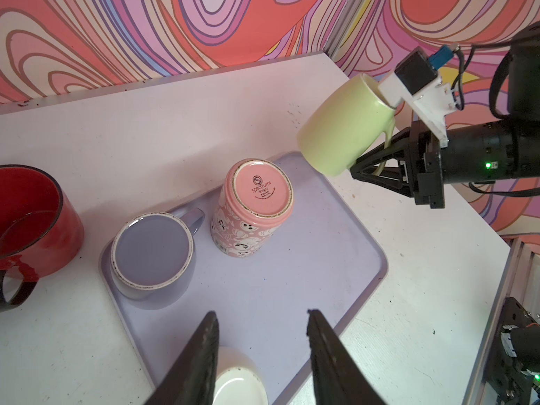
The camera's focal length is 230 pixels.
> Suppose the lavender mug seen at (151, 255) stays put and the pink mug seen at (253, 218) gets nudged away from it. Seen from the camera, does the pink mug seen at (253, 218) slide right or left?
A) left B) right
B
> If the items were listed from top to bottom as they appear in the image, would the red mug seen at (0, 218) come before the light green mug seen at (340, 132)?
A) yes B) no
B
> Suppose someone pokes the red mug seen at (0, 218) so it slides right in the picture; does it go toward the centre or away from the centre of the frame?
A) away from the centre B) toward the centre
B
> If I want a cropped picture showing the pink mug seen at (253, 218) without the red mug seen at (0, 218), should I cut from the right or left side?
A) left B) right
A
